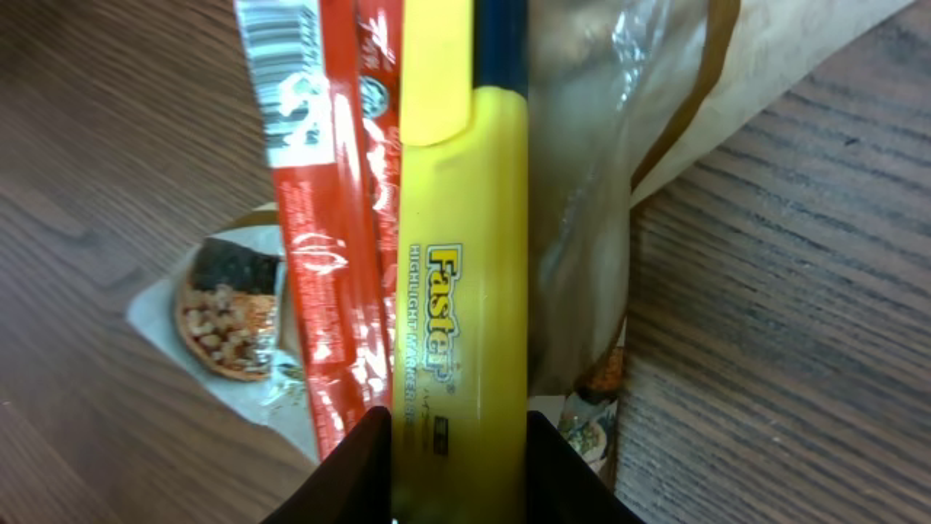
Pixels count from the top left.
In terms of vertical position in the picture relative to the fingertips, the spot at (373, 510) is further down.
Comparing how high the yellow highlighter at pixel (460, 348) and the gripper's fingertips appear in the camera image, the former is higher.
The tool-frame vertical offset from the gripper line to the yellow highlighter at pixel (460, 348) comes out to 26 mm up.
